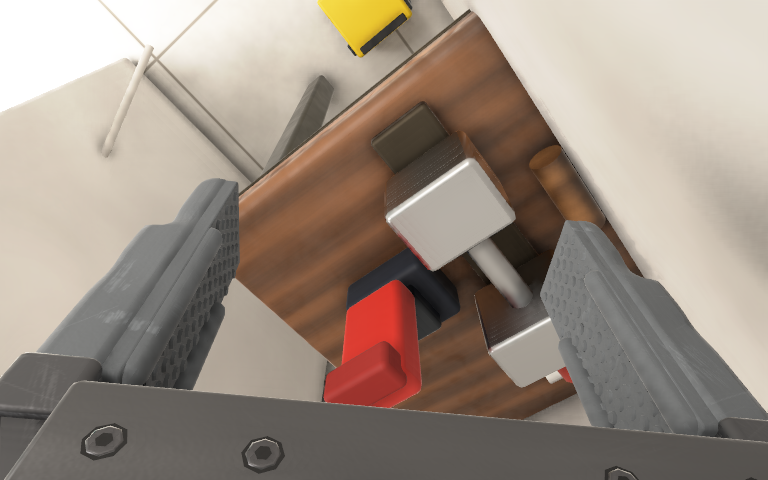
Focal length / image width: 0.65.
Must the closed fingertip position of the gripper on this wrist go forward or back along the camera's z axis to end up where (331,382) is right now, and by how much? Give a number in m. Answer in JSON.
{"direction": "forward", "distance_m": 0.269}

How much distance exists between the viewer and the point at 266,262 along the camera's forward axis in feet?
1.98

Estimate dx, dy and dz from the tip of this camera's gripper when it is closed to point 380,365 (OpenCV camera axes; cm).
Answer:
(-0.7, 9.8, 24.4)

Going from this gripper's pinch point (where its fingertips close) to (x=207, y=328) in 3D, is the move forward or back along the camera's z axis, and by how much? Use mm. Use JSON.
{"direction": "back", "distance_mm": 31}

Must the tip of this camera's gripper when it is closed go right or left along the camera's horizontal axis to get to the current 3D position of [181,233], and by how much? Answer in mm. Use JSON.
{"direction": "left", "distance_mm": 50}

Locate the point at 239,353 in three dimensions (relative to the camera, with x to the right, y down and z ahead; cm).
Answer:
(-27.7, 21.8, 97.2)

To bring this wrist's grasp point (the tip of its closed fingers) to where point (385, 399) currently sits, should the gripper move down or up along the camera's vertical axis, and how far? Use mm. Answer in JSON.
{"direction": "down", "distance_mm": 133}

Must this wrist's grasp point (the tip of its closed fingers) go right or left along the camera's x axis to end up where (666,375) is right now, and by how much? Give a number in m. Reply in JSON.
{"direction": "right", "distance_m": 0.049}

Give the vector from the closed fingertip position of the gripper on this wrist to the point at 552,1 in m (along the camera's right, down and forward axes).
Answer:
(0.051, -0.079, 0.014)

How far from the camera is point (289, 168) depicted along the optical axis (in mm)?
551

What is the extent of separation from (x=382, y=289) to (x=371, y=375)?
5.17 inches

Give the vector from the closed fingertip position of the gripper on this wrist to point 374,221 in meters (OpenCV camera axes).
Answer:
(-0.015, -0.021, 0.423)

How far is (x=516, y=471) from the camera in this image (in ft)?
0.20

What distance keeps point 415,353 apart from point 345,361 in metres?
0.07

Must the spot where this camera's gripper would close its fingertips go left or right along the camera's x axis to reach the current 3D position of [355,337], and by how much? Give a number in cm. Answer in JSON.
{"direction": "left", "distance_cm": 3.2}

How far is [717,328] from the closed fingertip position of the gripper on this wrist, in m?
0.24

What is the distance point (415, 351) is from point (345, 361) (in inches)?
2.64

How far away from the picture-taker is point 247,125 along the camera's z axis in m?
1.32

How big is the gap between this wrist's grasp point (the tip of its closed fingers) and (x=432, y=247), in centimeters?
32.6

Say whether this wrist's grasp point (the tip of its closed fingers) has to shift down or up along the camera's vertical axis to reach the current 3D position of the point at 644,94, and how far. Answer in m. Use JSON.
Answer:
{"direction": "up", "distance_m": 0.040}
